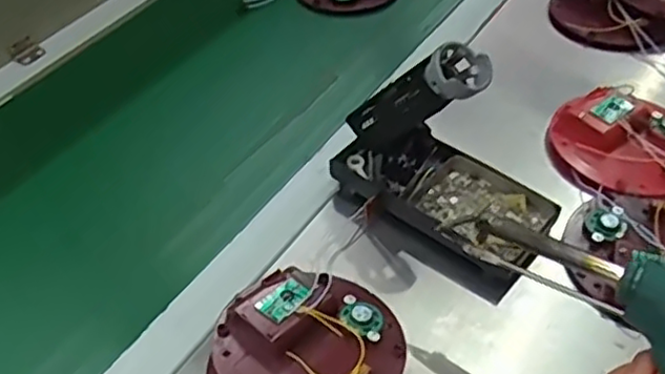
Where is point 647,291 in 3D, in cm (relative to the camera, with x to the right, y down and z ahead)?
(16.7, 5.6, 38.0)

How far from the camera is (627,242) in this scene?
515 mm

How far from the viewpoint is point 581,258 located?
397 mm

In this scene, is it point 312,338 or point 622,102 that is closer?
point 312,338

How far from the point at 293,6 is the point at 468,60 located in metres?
0.337

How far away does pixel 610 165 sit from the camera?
583 mm

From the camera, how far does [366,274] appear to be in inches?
25.99

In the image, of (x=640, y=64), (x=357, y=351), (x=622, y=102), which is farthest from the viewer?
(x=640, y=64)

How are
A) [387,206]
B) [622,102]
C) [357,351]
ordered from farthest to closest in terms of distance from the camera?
[622,102] → [387,206] → [357,351]

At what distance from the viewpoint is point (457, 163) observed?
0.565 metres

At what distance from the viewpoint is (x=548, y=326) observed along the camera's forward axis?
0.485 meters

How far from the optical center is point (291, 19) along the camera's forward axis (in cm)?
76.9

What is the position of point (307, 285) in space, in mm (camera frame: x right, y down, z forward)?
(-17, 66, 469)

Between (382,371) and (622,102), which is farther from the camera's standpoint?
(622,102)

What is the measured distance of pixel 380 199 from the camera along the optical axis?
1.774ft

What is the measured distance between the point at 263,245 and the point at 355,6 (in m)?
0.329

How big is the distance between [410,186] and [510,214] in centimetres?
7.9

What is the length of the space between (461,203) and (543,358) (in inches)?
5.09

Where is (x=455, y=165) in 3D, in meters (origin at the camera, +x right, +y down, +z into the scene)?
(0.099, -0.017, 0.566)

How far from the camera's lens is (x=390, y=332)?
1.497 feet

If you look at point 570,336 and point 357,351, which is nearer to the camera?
point 357,351

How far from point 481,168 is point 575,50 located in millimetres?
264

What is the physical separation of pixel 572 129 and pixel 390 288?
21.5cm
